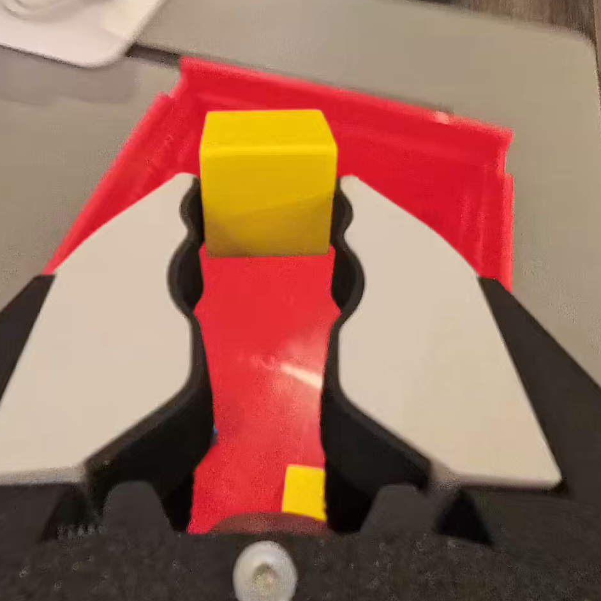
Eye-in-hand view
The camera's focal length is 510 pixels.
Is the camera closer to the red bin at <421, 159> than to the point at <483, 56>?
Yes

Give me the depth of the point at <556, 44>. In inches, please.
Roughly 19.8 inches.

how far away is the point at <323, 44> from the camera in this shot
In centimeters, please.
Maybe 47.8 centimeters.

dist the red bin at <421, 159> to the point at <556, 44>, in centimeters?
About 30.0 centimeters, straight-line.

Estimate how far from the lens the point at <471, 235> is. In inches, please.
12.3 inches.

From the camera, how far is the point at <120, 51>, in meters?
Close to 0.448 meters.

